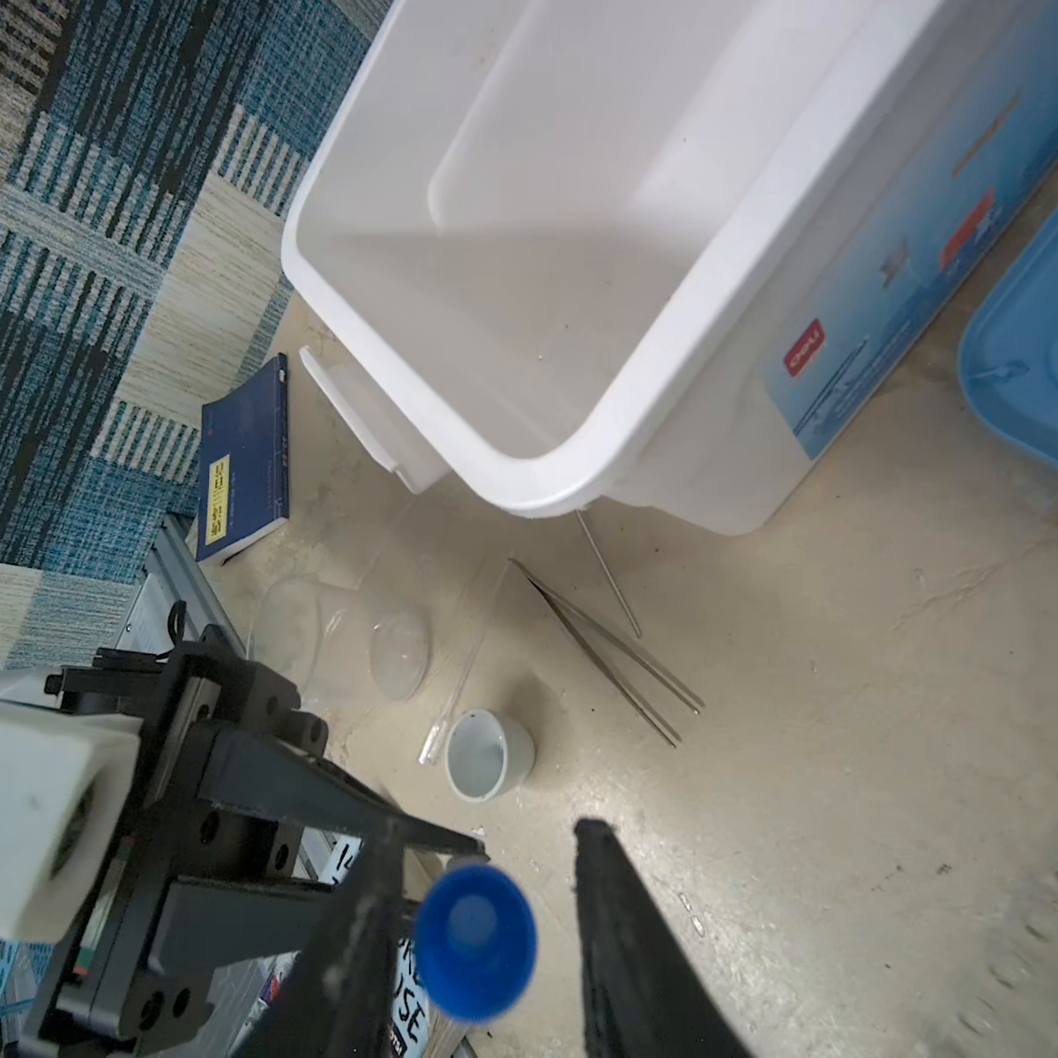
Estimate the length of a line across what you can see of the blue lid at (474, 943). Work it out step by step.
Physical size ≈ 1.5 cm
Opposite edges: (416, 952), (536, 934)
Size in pixels = √((536 - 416)² + (952 - 934)²) = 121 px
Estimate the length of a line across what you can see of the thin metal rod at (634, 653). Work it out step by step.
Physical size ≈ 13.4 cm
Opposite edges: (516, 560), (702, 707)
Size in pixels = √((702 - 516)² + (707 - 560)²) = 237 px
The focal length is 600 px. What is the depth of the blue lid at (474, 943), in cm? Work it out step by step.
Distance from the camera = focal length × physical size / size in pixels = 600 × 1.5 / 121 = 7.4 cm
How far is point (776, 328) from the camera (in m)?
0.172
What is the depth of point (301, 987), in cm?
6.3
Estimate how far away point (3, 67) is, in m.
0.514
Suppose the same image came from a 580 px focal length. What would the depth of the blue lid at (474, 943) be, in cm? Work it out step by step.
Distance from the camera = focal length × physical size / size in pixels = 580 × 1.5 / 121 = 7.2 cm
